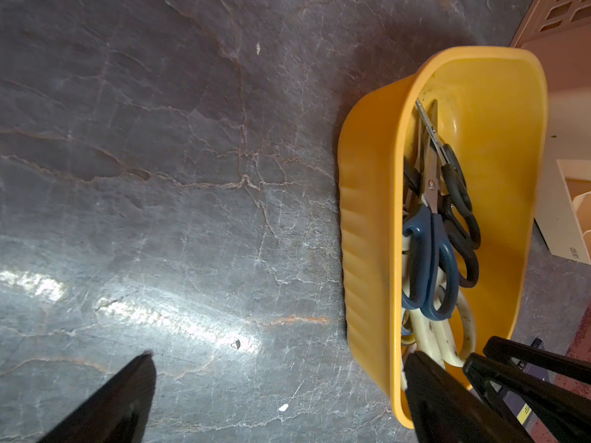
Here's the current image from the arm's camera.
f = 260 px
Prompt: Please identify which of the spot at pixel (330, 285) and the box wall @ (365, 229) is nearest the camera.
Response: That would be the box wall @ (365, 229).

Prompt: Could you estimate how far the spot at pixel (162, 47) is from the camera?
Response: Around 12.8 centimeters.

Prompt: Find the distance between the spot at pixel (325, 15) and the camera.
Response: 17.0 centimeters, roughly.

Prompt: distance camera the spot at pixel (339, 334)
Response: Close to 23.6 centimeters.

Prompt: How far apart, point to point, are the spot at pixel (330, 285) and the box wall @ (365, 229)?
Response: I'd say 6.8 centimeters.

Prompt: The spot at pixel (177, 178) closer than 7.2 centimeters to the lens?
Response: no

